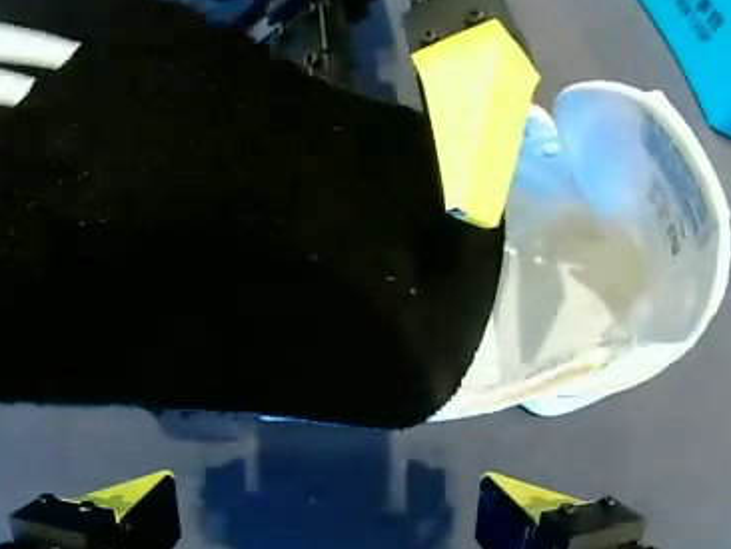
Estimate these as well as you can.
How far is point (x=436, y=432) from me, looking through this camera? -> Around 0.208 metres.
depth of point (x=546, y=414) -> Around 0.206 metres.
How far away from the viewer does point (x=326, y=520) sit? -> Around 0.191 metres.
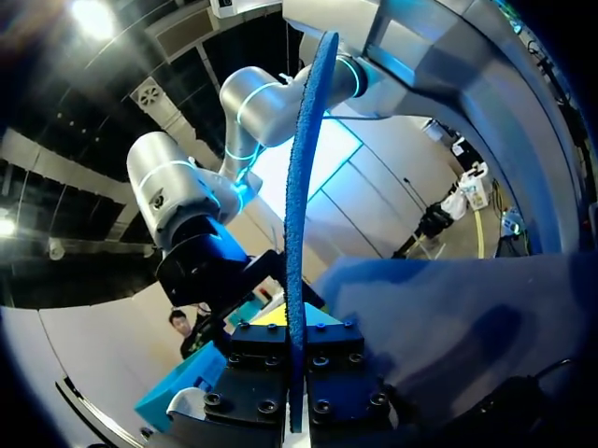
How far is the insole seen at (x=301, y=187) from me, looking through this camera? -> Around 0.068 metres.
depth of point (x=453, y=161) -> Around 1.956 metres.
How far away from the viewer does point (x=303, y=82) sit? -> Around 0.322 metres.
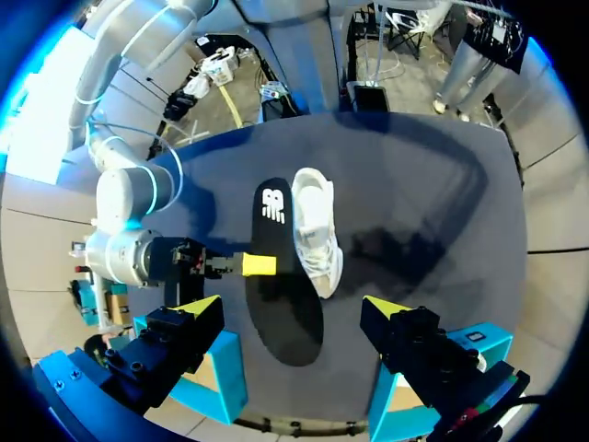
How far is the insole seen at (x=282, y=276) from me, looking through this camera? -> Around 0.226 metres.
depth of the sneaker seen at (x=314, y=229) -> Around 0.307 metres.
How far away from the viewer does point (x=282, y=283) sit? -> Around 0.224 metres.
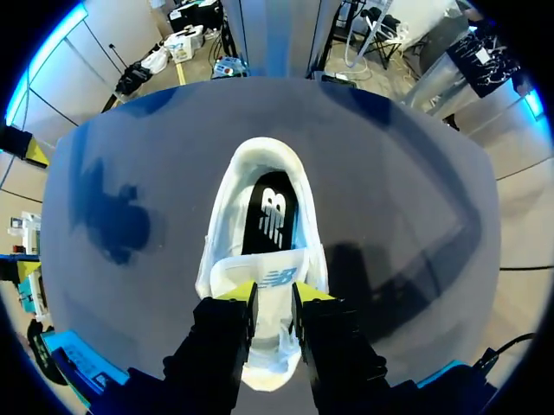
How far is the tongue seen at (x=267, y=278) from me, looking through this camera? -> Around 0.119 metres.
depth of point (x=235, y=87) -> Around 0.269 metres.
How far away from the viewer does point (x=127, y=151) sit? -> Around 0.251 metres.
